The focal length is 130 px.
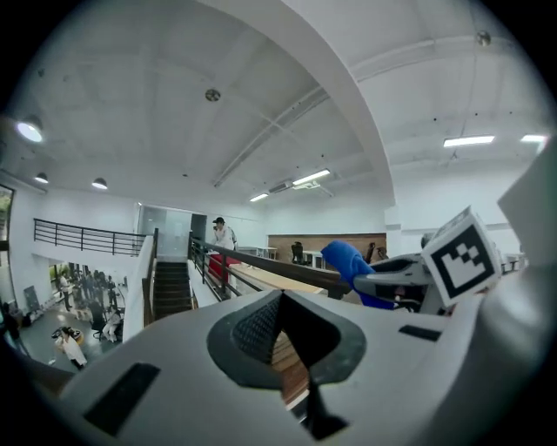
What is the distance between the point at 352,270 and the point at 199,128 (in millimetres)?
3894

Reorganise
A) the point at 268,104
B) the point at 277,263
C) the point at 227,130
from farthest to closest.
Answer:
1. the point at 227,130
2. the point at 268,104
3. the point at 277,263

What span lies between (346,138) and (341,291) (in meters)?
3.221

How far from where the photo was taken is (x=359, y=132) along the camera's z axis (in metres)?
1.009

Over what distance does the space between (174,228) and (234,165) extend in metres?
4.934

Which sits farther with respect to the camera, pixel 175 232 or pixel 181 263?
pixel 175 232

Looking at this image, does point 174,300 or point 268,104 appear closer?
point 268,104

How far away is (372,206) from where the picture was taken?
353.9 cm

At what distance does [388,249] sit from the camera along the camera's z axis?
114.47 inches

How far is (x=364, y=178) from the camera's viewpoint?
372.6 centimetres

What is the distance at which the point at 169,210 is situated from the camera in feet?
18.496

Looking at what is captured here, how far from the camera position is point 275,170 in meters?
4.250

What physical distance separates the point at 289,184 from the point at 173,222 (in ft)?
20.440

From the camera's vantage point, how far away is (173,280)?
364.0 centimetres

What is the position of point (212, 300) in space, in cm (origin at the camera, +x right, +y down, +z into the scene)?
(-111.2, 125.8, 184.5)

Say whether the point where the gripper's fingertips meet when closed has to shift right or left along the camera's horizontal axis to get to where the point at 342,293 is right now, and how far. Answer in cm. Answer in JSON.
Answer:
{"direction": "right", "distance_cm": 25.0}

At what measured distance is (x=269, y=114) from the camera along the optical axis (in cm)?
221.4

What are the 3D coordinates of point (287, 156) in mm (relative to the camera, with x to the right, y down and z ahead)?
(205, -1910, 3467)

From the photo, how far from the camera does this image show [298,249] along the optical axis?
4205mm

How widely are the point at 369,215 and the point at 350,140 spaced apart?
2294 millimetres

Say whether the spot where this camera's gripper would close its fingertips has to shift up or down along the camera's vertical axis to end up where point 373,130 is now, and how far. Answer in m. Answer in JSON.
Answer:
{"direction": "up", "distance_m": 0.936}

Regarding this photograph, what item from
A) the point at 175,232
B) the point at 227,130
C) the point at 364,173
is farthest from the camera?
the point at 175,232

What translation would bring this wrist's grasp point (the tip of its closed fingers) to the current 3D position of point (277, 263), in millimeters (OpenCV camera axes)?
(-27, 187, 663)

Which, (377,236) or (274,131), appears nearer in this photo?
(274,131)

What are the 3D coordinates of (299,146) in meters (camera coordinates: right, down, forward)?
(0.492, -1.956, 3.031)

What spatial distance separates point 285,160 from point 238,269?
10.803 feet

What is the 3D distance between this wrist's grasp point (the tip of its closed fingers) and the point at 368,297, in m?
0.154
